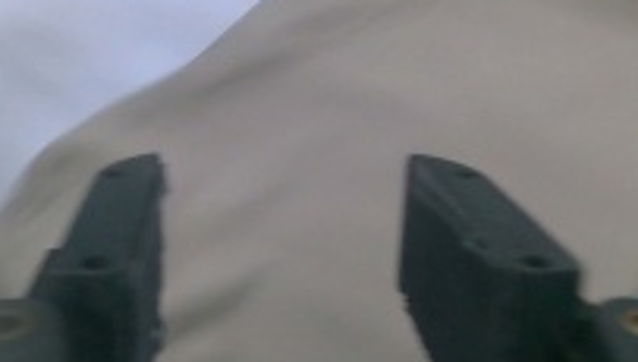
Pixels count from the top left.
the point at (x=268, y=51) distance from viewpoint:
27.6 centimetres
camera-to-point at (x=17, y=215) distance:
22.6 centimetres
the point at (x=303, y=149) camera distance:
24.1 centimetres
